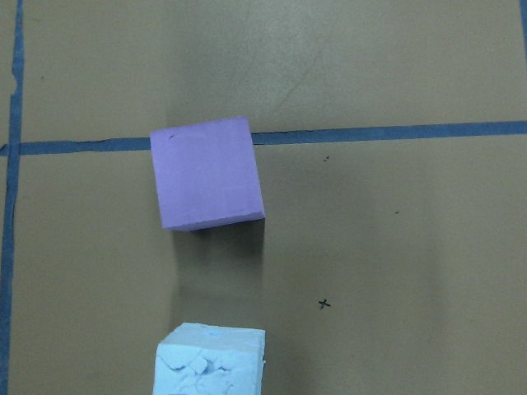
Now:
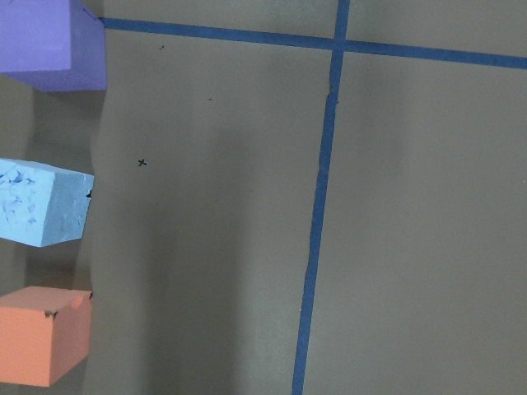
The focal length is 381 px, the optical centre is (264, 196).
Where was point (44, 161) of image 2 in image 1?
[196, 319]
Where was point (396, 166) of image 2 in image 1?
out of view
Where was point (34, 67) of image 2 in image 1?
[213, 215]
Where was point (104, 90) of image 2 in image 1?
[262, 219]
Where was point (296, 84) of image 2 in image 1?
[498, 180]
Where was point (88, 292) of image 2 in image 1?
out of view
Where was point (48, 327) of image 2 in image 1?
out of view
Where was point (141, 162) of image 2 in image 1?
[322, 303]
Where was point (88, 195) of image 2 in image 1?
[263, 358]
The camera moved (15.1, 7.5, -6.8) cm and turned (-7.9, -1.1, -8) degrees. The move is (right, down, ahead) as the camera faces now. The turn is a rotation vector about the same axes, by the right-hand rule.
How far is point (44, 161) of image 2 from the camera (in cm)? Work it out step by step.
Match in image 1: (196, 319)
Lens distortion: small
Corrected for the turn = (196, 319) rotated by (7.9, 1.1, 8) degrees = (193, 253)
Disparity in x = 193 - 44 = 149 px
Pixels from centre = 193 - 264 = -71 px
Depth = (focal length * move right - pixels from centre * move ahead) / disparity = (381 * 15.1 - (-71) * (-6.8)) / 149 = (5753.1 - 482.8) / 149 = 5270.3 / 149 = 35.4 cm
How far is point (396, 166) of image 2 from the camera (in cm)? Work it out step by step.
Match in image 1: out of view, so can't triangulate
Depth by eye ~ 33.9 cm
